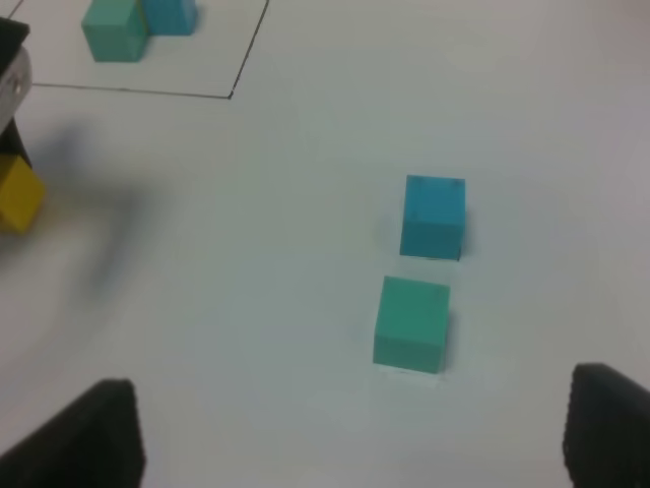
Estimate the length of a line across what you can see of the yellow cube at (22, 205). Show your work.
Actual size ≈ 5.2 cm
Edges: (22, 159), (22, 232)
Size in the image = 232 − 159 = 73 px
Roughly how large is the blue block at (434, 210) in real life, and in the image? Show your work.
Actual size ≈ 5.4 cm
Edges: (431, 257), (437, 178)
Size in the image = √((437 − 431)² + (257 − 178)²) = 79 px
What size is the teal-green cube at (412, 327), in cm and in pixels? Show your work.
Actual size ≈ 5.3 cm
Edges: (406, 368), (419, 282)
Size in the image = √((419 − 406)² + (368 − 282)²) = 87 px
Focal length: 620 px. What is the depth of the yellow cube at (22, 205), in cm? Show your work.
Distance = focal length × actual size / size in the image = 620 × 5.2 / 73 = 44.2 cm
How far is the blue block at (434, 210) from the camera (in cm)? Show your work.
Distance = focal length × actual size / size in the image = 620 × 5.4 / 79 = 42.4 cm
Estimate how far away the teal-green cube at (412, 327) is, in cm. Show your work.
Distance = focal length × actual size / size in the image = 620 × 5.3 / 87 = 37.8 cm
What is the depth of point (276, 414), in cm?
36.5
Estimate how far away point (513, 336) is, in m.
0.395
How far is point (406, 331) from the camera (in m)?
0.355
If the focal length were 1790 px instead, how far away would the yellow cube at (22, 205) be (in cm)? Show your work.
Distance = focal length × actual size / size in the image = 1790 × 5.2 / 73 = 127.5 cm
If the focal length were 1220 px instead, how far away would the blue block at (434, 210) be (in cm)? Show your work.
Distance = focal length × actual size / size in the image = 1220 × 5.4 / 79 = 83.4 cm
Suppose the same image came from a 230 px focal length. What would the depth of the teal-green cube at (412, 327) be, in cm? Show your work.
Distance = focal length × actual size / size in the image = 230 × 5.3 / 87 = 14.0 cm
